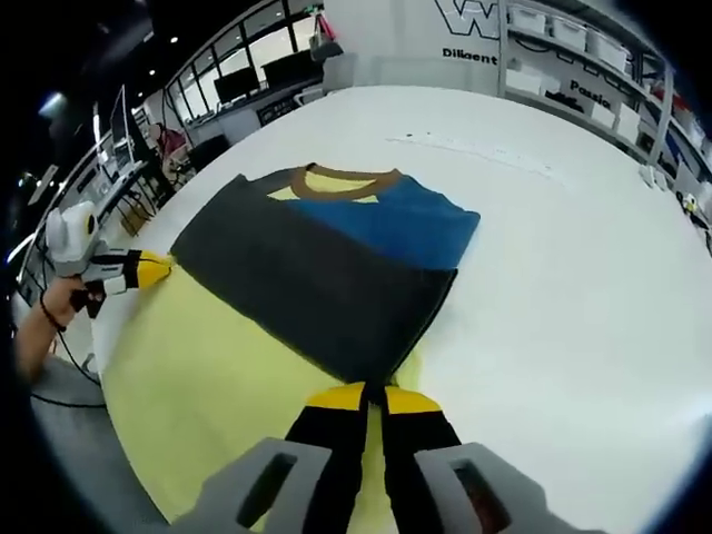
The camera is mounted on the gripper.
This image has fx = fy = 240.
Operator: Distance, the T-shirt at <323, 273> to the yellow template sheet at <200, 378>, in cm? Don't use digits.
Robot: thirteen centimetres
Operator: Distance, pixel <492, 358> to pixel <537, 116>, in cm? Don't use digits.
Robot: seventy-six centimetres
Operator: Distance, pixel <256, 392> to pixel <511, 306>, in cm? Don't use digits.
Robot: eighteen centimetres
